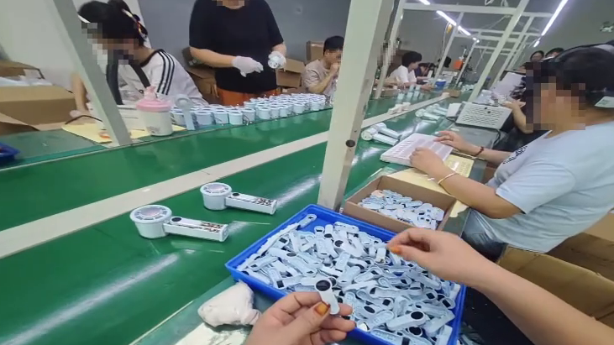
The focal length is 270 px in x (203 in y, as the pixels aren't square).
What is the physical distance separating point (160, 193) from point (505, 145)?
2512 millimetres

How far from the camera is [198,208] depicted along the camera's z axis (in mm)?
610

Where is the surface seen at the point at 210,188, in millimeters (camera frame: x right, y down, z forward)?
(-198, 48, 574)

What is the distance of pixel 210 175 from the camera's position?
0.736 m

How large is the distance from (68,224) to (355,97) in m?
0.564

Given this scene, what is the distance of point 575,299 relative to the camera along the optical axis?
2.401 feet

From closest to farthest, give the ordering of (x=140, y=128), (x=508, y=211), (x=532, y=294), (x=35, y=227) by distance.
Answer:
(x=532, y=294) → (x=35, y=227) → (x=508, y=211) → (x=140, y=128)

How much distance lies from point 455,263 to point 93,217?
0.617m

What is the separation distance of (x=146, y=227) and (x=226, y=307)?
274 mm

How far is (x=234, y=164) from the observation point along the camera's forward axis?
78.2 cm

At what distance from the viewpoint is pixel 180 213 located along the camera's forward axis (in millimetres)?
598

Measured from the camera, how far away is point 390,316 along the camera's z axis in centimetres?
29.7

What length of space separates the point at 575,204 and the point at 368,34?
795 millimetres

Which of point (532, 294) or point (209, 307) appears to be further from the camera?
point (209, 307)

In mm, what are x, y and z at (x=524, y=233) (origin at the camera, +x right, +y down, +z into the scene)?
(681, 245, 740)

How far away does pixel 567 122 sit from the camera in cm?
63.0

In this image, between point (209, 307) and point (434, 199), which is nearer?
point (209, 307)

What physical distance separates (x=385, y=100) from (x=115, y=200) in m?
2.484

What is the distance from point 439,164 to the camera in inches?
30.42

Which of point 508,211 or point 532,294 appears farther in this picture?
point 508,211

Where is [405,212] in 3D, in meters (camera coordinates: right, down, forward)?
(0.224, 0.118, 0.571)

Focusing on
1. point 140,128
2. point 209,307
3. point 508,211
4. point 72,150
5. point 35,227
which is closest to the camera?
point 209,307

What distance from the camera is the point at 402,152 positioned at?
0.956 meters
